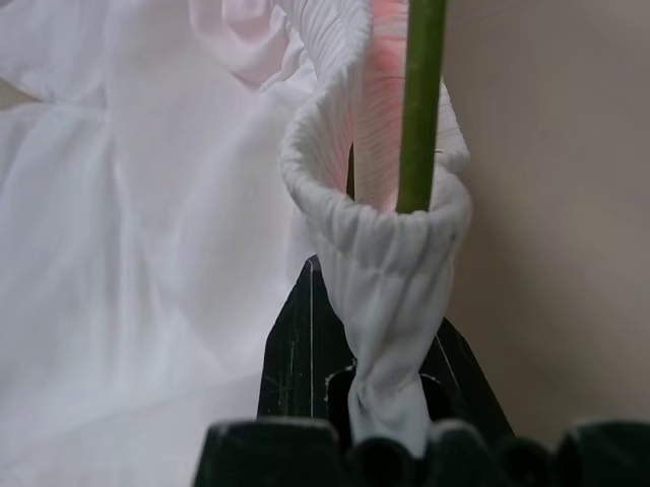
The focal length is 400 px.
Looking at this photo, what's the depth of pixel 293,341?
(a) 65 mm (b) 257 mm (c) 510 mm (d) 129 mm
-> a
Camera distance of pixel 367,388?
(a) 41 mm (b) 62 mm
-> b
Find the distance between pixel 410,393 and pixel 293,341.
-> 20 mm.
